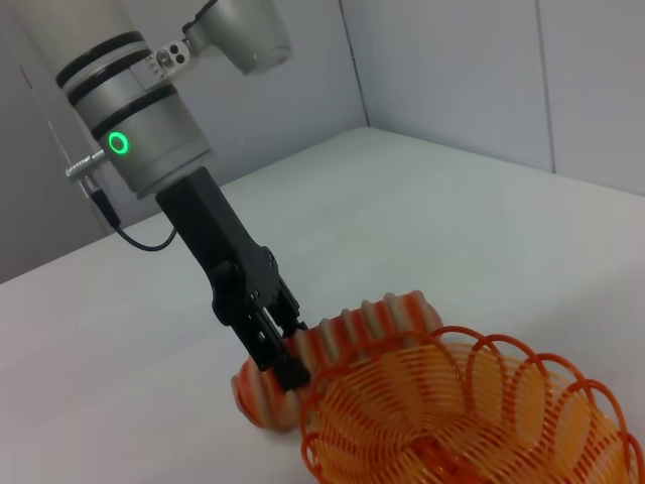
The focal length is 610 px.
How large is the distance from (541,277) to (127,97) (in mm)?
316

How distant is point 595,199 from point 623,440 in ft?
0.99

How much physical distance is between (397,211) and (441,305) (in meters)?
0.18

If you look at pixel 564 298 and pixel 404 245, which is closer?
pixel 564 298

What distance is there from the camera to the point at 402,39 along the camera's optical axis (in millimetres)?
745

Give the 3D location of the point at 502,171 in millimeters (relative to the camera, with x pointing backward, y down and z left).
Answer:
(-638, -75, -180)

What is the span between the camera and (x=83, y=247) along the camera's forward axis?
859 mm

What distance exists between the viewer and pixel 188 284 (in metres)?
0.61

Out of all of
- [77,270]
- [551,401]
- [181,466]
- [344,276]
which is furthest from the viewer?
[77,270]

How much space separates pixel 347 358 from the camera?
1.215 feet

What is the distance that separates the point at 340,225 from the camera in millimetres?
635

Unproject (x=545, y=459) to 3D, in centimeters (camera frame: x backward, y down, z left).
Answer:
(-30.1, 10.6, -10.6)

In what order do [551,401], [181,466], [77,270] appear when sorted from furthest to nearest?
[77,270] → [181,466] → [551,401]

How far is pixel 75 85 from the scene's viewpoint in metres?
0.30

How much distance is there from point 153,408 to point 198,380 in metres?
0.04

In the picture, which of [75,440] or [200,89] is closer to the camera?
[75,440]

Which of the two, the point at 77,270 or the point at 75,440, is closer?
the point at 75,440

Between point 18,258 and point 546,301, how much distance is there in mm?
697

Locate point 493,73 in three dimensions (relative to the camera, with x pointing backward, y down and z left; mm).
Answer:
(-621, -172, -166)

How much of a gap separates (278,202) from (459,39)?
275 mm

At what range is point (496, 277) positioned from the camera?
0.47m

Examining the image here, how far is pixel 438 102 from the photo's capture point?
0.73 m

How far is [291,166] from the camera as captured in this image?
33.30 inches
